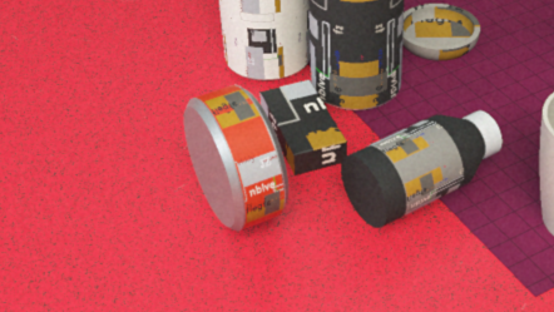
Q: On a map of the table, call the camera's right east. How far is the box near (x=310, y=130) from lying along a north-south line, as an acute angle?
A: Approx. 16°
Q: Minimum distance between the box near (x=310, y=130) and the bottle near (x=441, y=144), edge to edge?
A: Approx. 27 mm
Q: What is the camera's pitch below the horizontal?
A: Approx. 41°
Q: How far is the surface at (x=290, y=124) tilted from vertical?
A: Approx. 90°
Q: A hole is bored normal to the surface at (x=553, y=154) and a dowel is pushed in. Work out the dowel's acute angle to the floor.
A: Approx. 4°
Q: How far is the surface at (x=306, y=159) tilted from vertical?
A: Approx. 0°
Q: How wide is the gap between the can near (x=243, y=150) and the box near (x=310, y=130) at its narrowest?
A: Approx. 26 mm
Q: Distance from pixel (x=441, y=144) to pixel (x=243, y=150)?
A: Approx. 124 mm
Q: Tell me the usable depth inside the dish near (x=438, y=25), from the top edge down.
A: Approx. 10 mm
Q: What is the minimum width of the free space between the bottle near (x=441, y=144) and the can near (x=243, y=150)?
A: Approx. 42 mm
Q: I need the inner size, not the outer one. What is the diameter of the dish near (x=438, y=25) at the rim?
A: Approx. 56 mm
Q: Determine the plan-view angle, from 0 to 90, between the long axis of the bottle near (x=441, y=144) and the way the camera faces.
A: Approx. 61°
